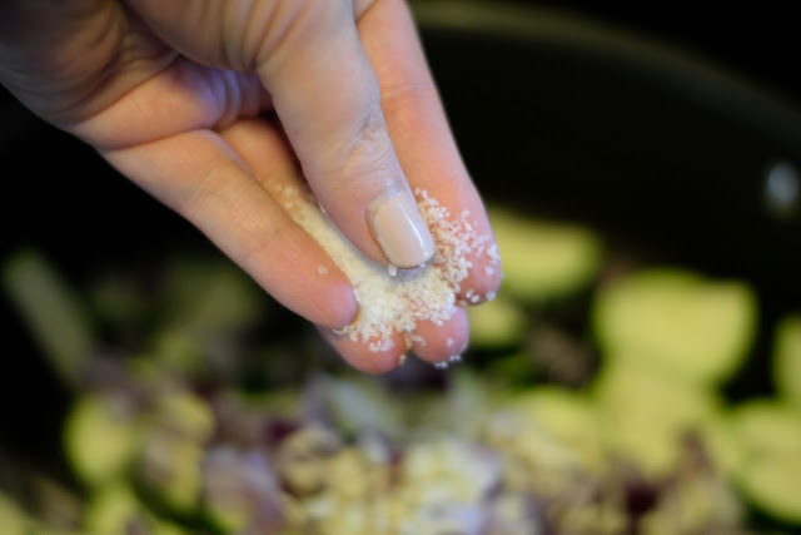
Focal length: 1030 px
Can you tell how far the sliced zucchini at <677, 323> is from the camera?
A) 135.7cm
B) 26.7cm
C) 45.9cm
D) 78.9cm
B) 26.7cm
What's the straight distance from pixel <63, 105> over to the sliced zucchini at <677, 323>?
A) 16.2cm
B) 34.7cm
A) 16.2cm
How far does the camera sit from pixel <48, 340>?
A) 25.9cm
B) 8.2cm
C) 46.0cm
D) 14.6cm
A) 25.9cm
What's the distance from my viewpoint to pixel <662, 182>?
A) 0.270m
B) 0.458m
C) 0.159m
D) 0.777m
A) 0.270m
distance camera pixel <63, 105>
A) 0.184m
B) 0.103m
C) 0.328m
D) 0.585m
A) 0.184m
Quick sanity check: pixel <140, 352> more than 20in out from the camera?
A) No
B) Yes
A) No
